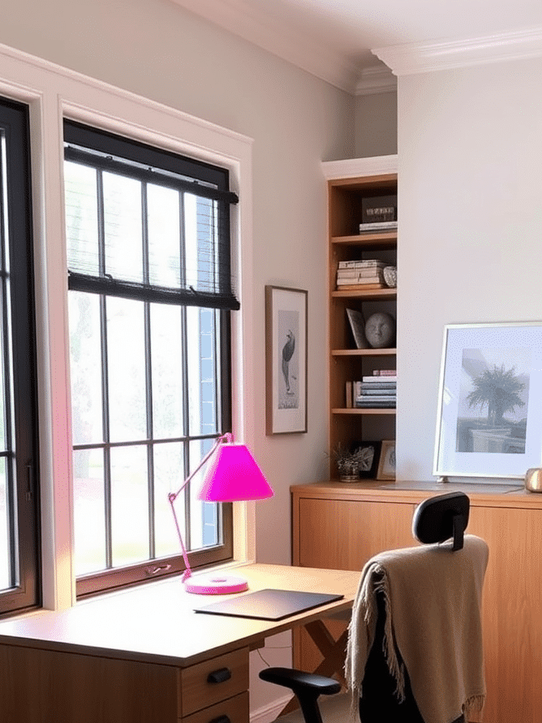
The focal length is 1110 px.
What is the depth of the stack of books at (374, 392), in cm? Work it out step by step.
Endpoints: (351, 389), (396, 389)
Physical span ≈ 19.5 cm
Span in the image = 396 − 351 = 45 px
Depth = focal length × physical span / span in the image = 1110 × 19.5 / 45 = 481.0 cm
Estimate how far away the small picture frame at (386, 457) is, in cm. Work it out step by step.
Endpoints: (387, 440), (386, 479)
Physical span ≈ 17.4 cm
Span in the image = √((387 − 386)² + (479 − 440)²) = 39 px
Depth = focal length × physical span / span in the image = 1110 × 17.4 / 39 = 495.2 cm
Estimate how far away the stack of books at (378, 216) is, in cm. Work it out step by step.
Endpoints: (378, 196), (378, 232)
Physical span ≈ 15.7 cm
Span in the image = 232 − 196 = 36 px
Depth = focal length × physical span / span in the image = 1110 × 15.7 / 36 = 484.1 cm
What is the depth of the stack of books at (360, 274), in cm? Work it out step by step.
Endpoints: (336, 275), (383, 273)
Physical span ≈ 20.2 cm
Span in the image = √((383 − 336)² + (275 − 273)²) = 47 px
Depth = focal length × physical span / span in the image = 1110 × 20.2 / 47 = 477.1 cm
